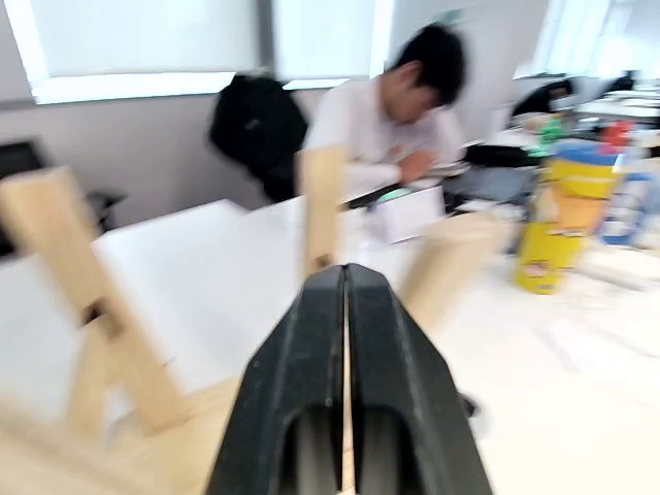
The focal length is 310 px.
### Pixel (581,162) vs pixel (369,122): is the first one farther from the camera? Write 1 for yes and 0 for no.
0

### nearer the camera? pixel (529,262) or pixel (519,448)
pixel (519,448)

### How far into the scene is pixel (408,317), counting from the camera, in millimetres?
69 millimeters

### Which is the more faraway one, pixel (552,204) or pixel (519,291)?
pixel (519,291)

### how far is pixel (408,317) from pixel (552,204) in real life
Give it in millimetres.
446 millimeters

